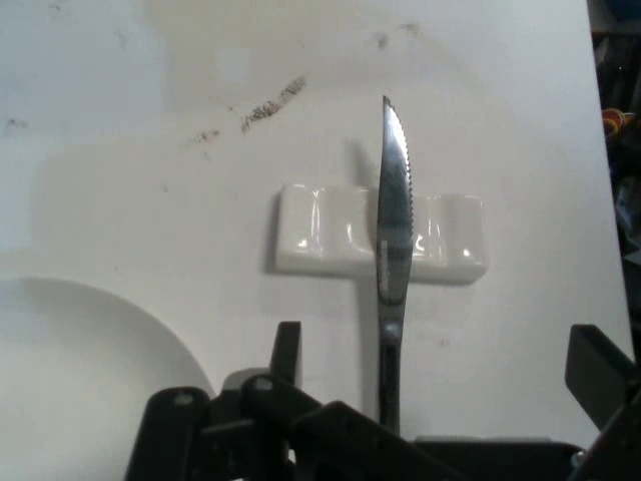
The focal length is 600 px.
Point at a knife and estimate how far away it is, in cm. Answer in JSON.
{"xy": [395, 187], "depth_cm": 28.9}
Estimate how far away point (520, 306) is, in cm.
31.4
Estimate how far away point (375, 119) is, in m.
0.338
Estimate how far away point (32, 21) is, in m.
0.335
